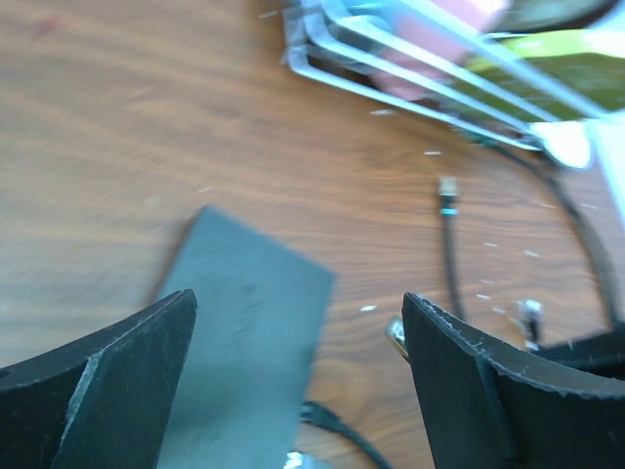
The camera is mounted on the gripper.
- Turn the photo upside down with a half-turn. Is the loose plug at [446, 191] then to the left or right of the switch at [244, 342]?
- Left.
- Which way, left or right, would the switch at [244, 342] travel in the picture if someone kicked it straight at the loose plug at [446, 191]?
- Right.
- Would the lens need a longer focus distance for the loose plug at [446, 191] than for the switch at [244, 342]?
- Yes.
